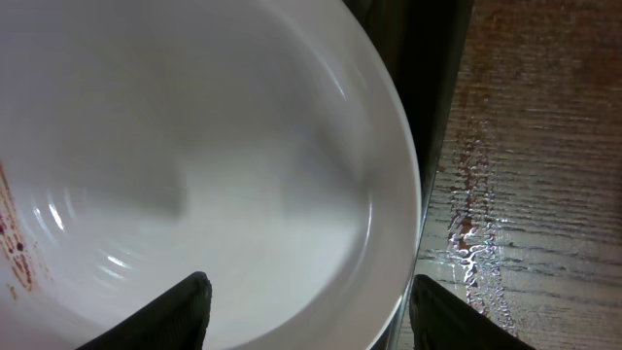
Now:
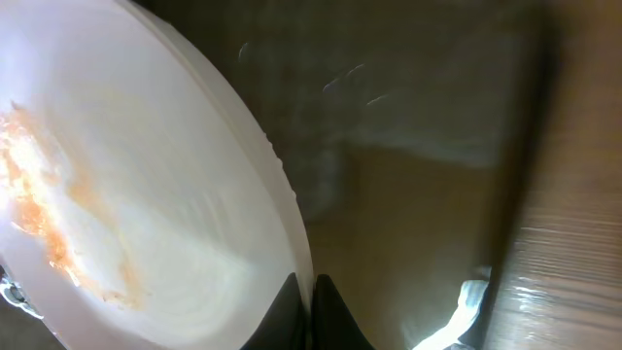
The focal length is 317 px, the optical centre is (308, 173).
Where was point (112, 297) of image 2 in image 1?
out of view
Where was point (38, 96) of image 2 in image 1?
out of view
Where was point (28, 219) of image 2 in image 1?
out of view
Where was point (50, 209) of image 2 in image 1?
out of view
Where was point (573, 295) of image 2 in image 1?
[493, 245]
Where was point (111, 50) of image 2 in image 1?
out of view
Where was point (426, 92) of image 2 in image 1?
out of view
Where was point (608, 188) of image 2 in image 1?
[548, 75]
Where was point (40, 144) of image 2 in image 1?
out of view
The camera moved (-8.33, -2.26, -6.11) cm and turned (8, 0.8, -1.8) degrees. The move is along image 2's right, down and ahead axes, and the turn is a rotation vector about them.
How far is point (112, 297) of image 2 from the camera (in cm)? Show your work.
Match in image 1: out of view, so can't triangulate
Depth ~ 14.7 cm
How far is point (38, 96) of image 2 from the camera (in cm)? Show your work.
Match in image 1: out of view, so can't triangulate
Depth ~ 12.1 cm
